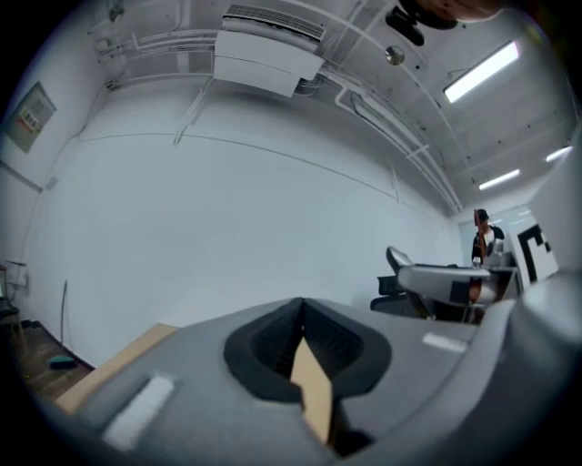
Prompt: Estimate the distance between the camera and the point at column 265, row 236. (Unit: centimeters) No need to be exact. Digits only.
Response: 89

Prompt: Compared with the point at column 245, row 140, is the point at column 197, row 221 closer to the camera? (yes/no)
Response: Yes.

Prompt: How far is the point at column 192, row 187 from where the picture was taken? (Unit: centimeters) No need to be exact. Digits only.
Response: 76

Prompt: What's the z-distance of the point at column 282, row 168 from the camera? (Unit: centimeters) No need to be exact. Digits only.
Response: 105

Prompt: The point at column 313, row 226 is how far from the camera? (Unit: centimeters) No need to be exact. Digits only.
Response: 104

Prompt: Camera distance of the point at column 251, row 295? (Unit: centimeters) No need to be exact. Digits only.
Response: 77

